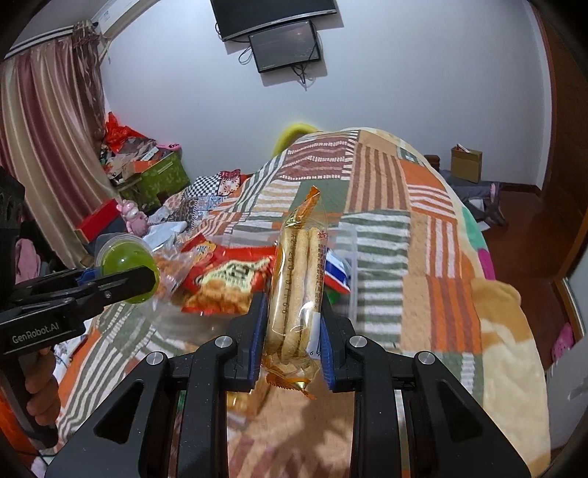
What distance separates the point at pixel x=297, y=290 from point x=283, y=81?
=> 149.7 cm
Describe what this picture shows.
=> A black robotic gripper holds a clear packet of long, tan stick-shaped food in front of a bin of snack packets on a bed with a striped patchwork cover.
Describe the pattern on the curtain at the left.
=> Vertical stripes
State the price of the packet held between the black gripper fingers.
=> Can't tell from the photo
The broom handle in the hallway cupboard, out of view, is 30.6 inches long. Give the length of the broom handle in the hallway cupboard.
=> 30.6 inches
